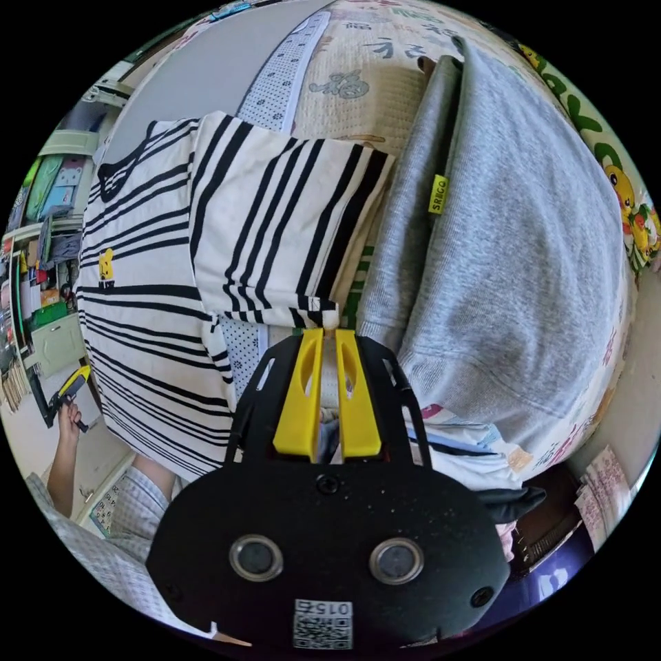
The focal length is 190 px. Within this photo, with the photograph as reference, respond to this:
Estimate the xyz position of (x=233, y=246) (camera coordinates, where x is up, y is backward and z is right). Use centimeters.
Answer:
(12.3, -23.1, -13.8)

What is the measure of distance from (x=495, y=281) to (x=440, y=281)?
64 mm

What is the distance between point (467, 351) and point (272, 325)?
253 mm

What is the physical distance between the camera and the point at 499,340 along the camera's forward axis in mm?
161

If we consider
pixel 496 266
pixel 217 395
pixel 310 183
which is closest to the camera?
pixel 496 266

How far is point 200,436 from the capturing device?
1.173ft

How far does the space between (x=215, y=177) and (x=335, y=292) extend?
251 mm

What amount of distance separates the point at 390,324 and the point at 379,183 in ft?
0.571

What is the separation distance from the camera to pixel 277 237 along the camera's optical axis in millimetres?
228

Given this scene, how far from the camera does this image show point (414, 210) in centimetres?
16.1

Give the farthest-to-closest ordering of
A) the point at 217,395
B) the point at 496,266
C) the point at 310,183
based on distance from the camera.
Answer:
the point at 217,395 → the point at 310,183 → the point at 496,266

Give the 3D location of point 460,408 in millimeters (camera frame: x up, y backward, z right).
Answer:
(-97, -215, 170)

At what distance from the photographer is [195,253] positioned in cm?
23.2

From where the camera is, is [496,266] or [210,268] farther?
[210,268]

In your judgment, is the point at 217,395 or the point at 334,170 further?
the point at 217,395

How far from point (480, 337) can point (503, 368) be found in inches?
1.96

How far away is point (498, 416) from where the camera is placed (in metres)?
0.190

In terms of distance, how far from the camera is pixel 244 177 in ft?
0.652

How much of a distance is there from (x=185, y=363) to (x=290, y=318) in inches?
9.04

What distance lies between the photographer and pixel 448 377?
0.202 m

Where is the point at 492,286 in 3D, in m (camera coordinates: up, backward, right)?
(0.049, -0.151, 0.159)

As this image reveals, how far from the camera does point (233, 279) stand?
24.6 centimetres
